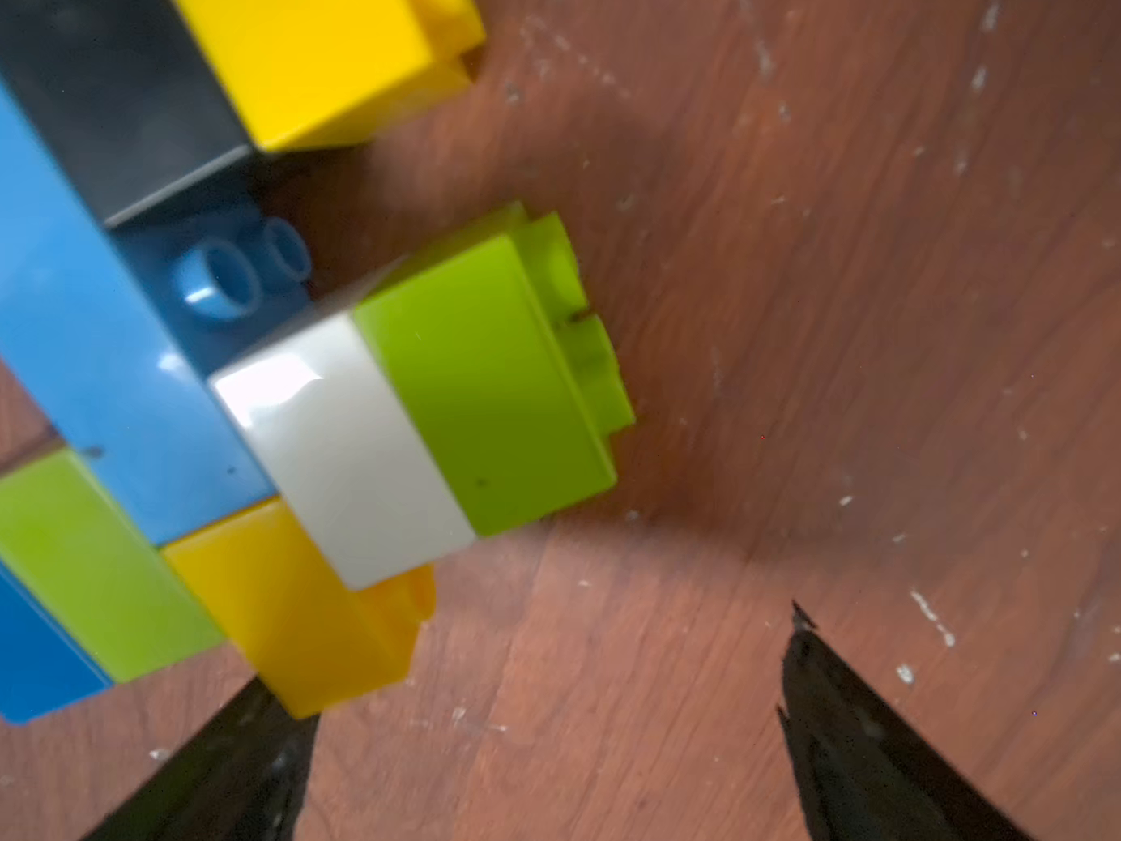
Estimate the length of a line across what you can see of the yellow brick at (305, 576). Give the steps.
True size: about 3.0 cm
Edge pixels: (249, 510), (396, 682)
Size in the image = sqrt((396 - 249)^2 + (682 - 510)^2) = 226 px
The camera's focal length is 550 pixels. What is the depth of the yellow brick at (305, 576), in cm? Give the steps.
Depth = focal length * true size / size in the image = 550 * 3.0 / 226 = 7.3 cm
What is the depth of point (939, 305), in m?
0.09
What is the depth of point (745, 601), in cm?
11.3
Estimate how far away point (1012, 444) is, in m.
0.10
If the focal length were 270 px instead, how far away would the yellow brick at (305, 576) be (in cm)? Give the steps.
Depth = focal length * true size / size in the image = 270 * 3.0 / 226 = 3.6 cm
